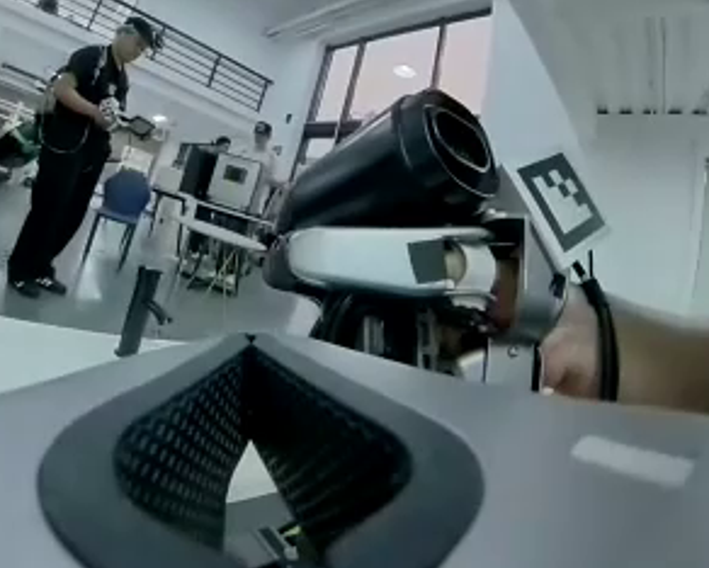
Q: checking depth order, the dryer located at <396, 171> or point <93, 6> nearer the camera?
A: The dryer located at <396, 171>, by the look of it.
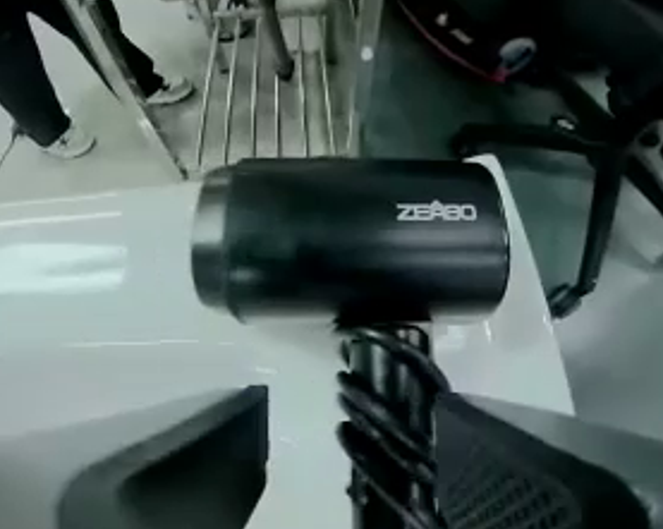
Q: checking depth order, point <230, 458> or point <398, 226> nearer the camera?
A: Point <230, 458>, by the look of it.
